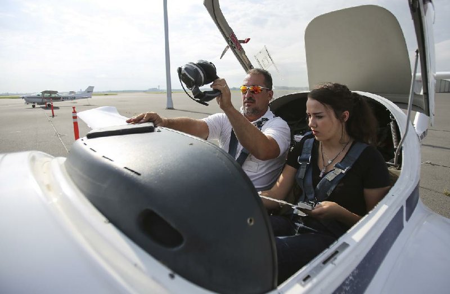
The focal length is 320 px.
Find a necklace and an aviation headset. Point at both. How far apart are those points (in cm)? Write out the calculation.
Necklace: pixel (329, 160), depth ≈ 147.0 cm
Aviation headset: pixel (198, 80), depth ≈ 129.5 cm
Difference in the image plane ≈ 67.0 cm
Depth difference = 147.0 - 129.5 = 17.5 cm
Straight-line distance = √(difference in the image plane² + depth difference²) = √(67.0² + 17.5²) = 69.2 cm
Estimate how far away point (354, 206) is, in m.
1.352
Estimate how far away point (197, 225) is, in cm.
69.1
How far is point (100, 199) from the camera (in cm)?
78.4
